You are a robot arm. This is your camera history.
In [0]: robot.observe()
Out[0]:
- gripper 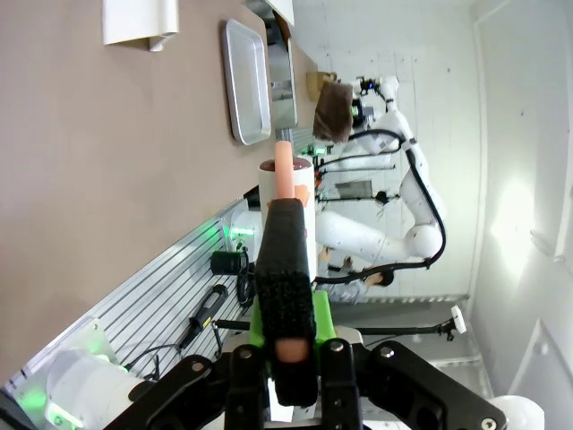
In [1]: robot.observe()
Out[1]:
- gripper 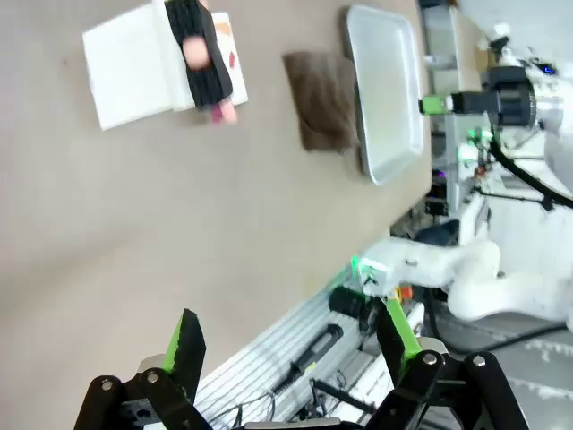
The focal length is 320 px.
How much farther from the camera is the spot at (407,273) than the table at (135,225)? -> 0.57 m
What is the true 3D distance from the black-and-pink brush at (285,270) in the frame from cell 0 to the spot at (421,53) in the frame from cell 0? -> 3.95 m
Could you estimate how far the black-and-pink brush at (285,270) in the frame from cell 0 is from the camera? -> 0.10 m
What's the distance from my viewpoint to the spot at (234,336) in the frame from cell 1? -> 0.44 m
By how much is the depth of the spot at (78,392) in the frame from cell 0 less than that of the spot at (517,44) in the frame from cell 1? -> 1.90 m
